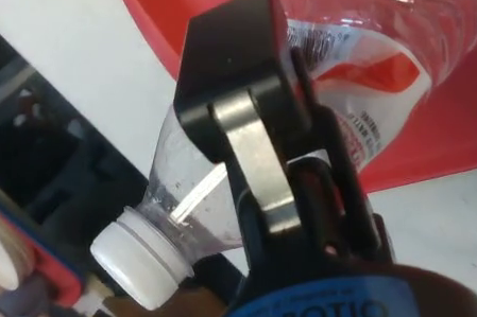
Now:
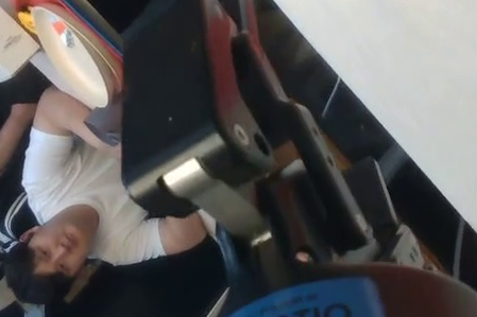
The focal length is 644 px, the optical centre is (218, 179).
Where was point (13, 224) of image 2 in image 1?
out of view
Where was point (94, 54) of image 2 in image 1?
[2, 238]
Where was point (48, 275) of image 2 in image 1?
out of view
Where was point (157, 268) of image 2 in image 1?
out of view
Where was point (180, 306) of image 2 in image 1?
out of view
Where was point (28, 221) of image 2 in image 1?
out of view
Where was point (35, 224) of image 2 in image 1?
out of view
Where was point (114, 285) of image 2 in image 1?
out of view
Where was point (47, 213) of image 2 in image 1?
out of view
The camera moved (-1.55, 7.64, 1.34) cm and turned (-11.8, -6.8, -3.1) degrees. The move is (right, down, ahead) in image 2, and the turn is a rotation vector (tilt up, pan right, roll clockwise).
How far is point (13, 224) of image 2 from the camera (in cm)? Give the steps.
Same point in image 1: out of view, so can't triangulate
Estimated depth ≈ 211.4 cm
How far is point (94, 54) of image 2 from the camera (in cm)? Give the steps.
Same point in image 1: (2, 238)
Lens distortion: small
Corrected for the turn = (2, 238) rotated by (11.8, 6.8, 3.1) degrees = (84, 96)
Shift in y = 96 − 54 = 42 px
Pixels from centre = 96 − 179 = -83 px
Depth = (focal length × move down − pixels from centre × move ahead) ÷ shift = (644 × 7.64 − (-83) × 1.34) ÷ 42 = (4920.16 − (-111.22)) ÷ 42 = 5031.38 ÷ 42 = 119.8 cm
